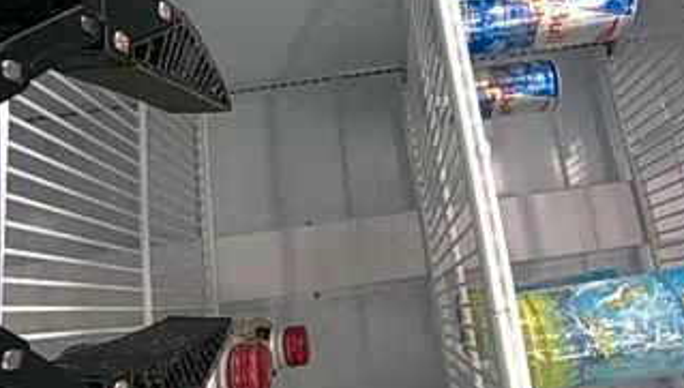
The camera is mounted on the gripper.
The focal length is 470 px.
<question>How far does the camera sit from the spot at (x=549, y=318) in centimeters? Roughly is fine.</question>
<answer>27 centimeters</answer>
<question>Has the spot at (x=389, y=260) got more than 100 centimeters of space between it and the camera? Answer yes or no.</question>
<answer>No</answer>
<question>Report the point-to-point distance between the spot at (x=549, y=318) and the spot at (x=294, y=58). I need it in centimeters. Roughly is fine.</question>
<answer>43 centimeters</answer>
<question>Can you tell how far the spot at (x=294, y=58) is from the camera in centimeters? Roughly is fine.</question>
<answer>58 centimeters</answer>
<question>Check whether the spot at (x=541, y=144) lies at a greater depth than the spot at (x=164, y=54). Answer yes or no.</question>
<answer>Yes</answer>
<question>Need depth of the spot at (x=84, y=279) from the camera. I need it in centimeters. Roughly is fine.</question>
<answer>58 centimeters</answer>
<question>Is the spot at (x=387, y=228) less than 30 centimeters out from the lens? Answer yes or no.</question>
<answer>No</answer>
